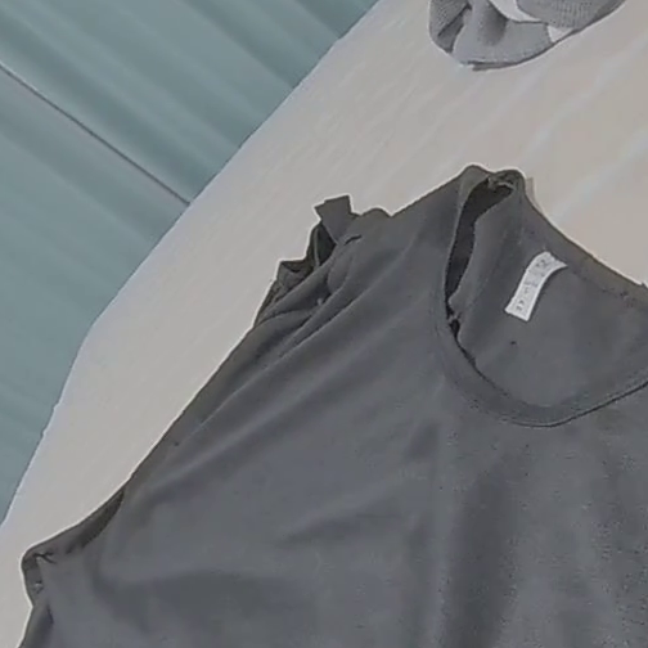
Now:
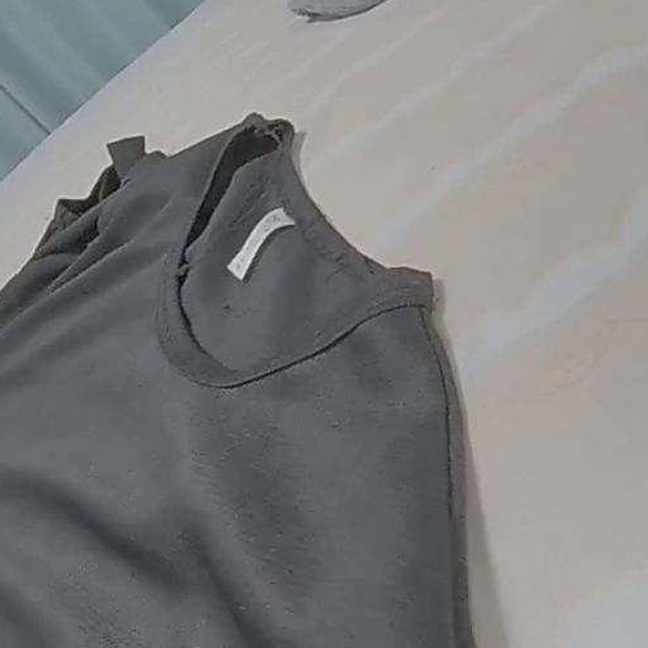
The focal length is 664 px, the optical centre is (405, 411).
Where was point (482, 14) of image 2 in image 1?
out of view
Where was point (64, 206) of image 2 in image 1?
[287, 268]
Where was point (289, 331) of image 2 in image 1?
[594, 366]
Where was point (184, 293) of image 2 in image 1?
[462, 339]
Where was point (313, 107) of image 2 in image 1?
[529, 154]
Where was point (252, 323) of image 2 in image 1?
[552, 362]
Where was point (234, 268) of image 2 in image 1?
[515, 310]
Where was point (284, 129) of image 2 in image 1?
[514, 178]
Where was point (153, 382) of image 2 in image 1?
[468, 416]
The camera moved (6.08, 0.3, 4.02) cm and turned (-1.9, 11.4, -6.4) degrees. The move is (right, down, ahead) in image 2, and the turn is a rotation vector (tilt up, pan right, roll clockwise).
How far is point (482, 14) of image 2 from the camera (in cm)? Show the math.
Match in image 1: out of view, so can't triangulate
Depth ≈ 27.4 cm
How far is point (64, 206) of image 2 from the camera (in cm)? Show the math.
Match in image 1: (287, 268)
Lens distortion: too large to triangulate
Depth ≈ 39.5 cm
